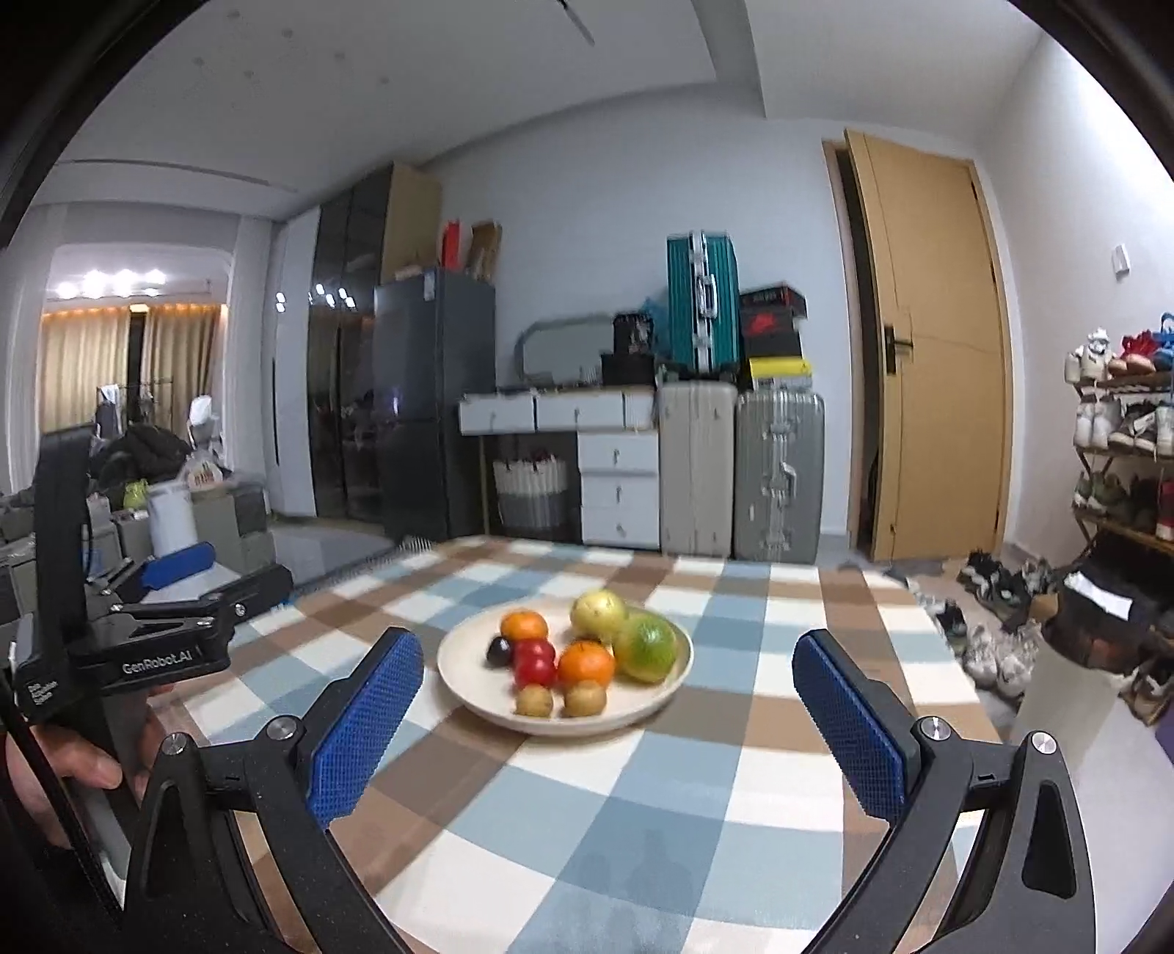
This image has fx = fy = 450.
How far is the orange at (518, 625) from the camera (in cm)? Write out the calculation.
Physical size ≈ 4.0 cm
Opposite edges: (499, 628), (546, 623)
Size in the image = √((546 − 499)² + (628 − 623)²) = 47 px
Depth = focal length × physical size / size in the image = 450 × 4.0 / 47 = 38.3 cm
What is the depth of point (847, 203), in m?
1.684
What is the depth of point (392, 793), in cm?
20.0
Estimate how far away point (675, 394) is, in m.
1.742
